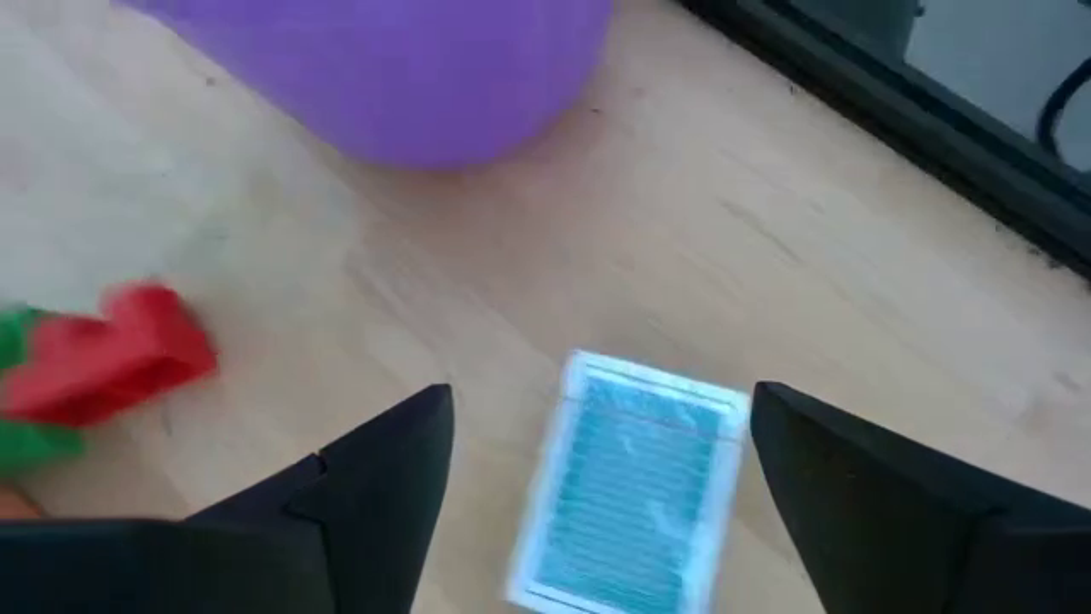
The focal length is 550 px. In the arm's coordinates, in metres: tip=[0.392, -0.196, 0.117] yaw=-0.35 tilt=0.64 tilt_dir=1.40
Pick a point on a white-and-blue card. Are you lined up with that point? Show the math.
White-and-blue card: pixel (634, 478)
Going straight down, the gripper lands at: (611, 430)
Error right in the image ≈ 0.008 m
Error up in the image ≈ -0.016 m
Image right, in the arm's axes = (cos(yaw), sin(yaw)) = (cos(-0.35), sin(-0.35)) = (0.939, -0.343)
Image up, in the arm's axes = (-sin(yaw), cos(yaw)) = (0.343, 0.939)
Move = error right * image right + error up * image up = 0.008 * (0.939, -0.343) + (-0.016) * (0.343, 0.939) = (0.002, -0.018) m
Target = tip + move = (0.392, -0.196) + (0.002, -0.018) = (0.394, -0.214) m
Length of the move = sqrt(0.002^2 + (-0.018)^2) = 0.018 m
Lined up (within 0.02 m)? 0.018 < 0.02, so yes
